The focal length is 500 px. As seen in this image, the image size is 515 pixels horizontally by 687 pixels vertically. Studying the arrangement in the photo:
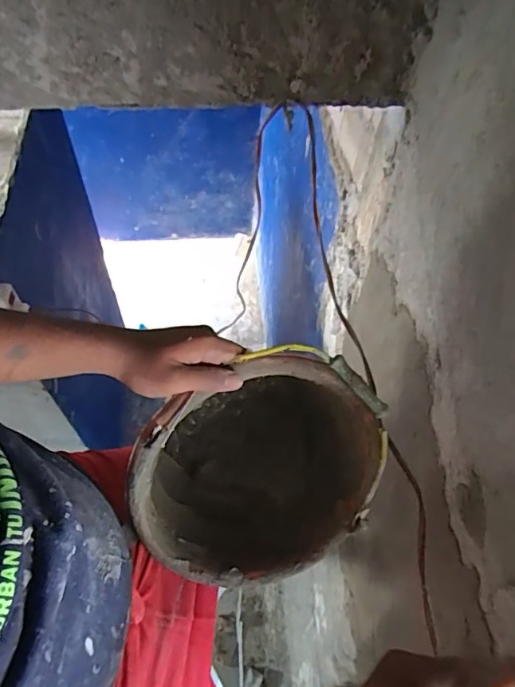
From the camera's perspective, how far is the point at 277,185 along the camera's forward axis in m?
2.090

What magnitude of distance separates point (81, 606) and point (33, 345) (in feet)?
0.772

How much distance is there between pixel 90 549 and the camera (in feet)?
1.366

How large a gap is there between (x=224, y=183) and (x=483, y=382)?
2.506m

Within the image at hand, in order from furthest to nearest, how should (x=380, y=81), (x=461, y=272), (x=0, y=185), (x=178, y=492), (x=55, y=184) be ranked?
1. (x=55, y=184)
2. (x=0, y=185)
3. (x=380, y=81)
4. (x=178, y=492)
5. (x=461, y=272)

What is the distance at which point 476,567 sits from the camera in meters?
0.557

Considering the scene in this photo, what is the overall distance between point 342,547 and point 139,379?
31.35 inches

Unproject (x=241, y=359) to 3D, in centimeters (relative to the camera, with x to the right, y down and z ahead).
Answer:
(-1.6, 1.6, 49.8)

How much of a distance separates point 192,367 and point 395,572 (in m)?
0.547

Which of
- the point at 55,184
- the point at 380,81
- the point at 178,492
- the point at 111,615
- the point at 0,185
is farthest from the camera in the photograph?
the point at 55,184

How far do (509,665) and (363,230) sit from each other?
840mm

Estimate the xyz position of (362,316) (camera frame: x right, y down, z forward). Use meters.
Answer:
(0.199, -0.052, 0.944)

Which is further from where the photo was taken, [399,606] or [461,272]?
[399,606]

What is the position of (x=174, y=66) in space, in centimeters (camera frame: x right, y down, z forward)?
(-11.3, -37.8, 67.9)

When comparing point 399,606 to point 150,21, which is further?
point 399,606

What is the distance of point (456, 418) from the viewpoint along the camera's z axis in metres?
0.604

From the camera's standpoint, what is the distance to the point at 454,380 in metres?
0.602

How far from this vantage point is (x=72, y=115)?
2404mm

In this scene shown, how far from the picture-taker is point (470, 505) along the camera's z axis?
1.843 ft

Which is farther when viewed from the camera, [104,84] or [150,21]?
[104,84]

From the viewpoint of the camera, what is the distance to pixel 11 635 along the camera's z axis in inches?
13.31

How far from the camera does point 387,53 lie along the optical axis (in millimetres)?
677

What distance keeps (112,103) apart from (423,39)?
0.434 m
